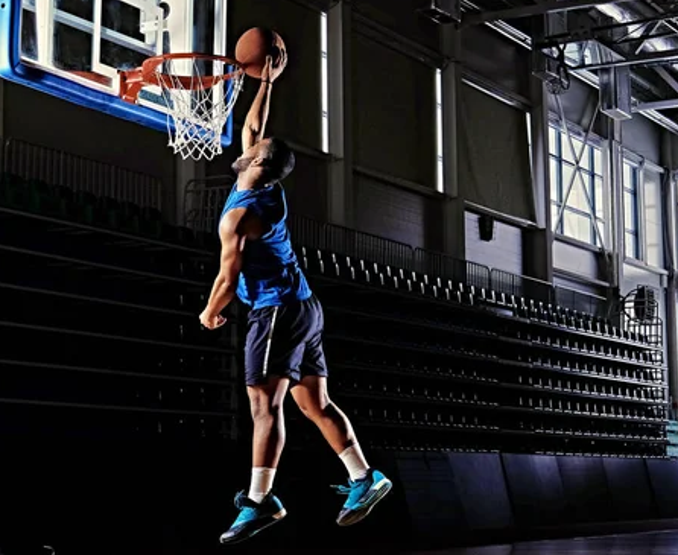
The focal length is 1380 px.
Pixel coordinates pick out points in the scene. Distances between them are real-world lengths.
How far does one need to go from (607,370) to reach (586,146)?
528 centimetres

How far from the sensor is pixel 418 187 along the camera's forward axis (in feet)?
71.2

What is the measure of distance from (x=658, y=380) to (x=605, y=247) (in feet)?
10.1

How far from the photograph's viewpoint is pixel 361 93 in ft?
67.5

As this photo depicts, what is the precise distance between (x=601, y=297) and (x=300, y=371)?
23.1 metres

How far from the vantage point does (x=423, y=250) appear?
67.7 ft

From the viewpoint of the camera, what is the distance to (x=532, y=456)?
2059 centimetres

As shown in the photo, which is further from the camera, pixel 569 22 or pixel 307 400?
pixel 569 22

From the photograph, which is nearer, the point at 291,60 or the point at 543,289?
the point at 291,60

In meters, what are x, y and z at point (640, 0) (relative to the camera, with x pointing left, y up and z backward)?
(-5.36, 4.91, -24.40)

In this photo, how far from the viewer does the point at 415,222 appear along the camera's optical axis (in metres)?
21.8

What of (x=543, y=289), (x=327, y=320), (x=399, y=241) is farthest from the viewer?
(x=543, y=289)

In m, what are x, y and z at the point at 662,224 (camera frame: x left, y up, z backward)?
(-7.49, 1.24, -32.01)

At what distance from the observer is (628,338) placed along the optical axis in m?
26.5

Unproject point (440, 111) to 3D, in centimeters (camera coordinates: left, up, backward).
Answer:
(-166, 272, -2255)

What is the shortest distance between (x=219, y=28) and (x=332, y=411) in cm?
579

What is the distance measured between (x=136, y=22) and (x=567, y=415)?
1437 centimetres

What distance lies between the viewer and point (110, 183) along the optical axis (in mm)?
15434

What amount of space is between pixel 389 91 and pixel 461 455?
625cm

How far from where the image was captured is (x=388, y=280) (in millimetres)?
18960

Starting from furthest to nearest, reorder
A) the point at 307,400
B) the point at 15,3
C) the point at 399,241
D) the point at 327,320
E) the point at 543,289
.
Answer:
the point at 543,289
the point at 399,241
the point at 327,320
the point at 15,3
the point at 307,400

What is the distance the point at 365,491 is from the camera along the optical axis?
597 cm

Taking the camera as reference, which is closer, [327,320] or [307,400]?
[307,400]
